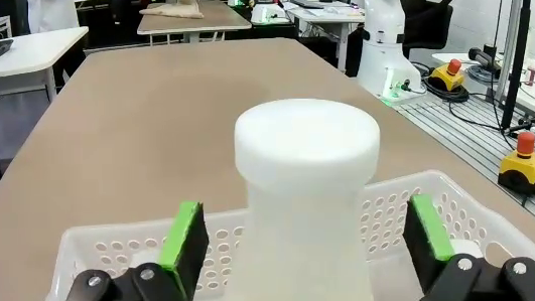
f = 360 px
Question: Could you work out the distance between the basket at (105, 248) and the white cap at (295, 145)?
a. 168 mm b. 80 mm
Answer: a

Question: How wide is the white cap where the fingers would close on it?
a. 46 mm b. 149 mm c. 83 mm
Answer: a

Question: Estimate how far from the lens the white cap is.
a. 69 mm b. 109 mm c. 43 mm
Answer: b

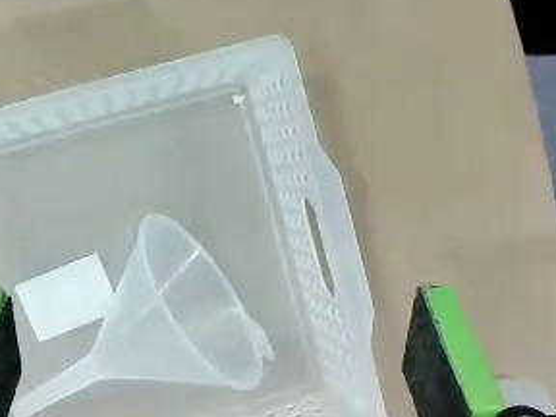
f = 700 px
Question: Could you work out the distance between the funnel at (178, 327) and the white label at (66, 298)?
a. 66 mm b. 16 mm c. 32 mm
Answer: a

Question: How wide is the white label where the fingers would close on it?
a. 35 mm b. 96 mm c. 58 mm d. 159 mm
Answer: a

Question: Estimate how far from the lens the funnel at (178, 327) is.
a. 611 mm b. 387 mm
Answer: b

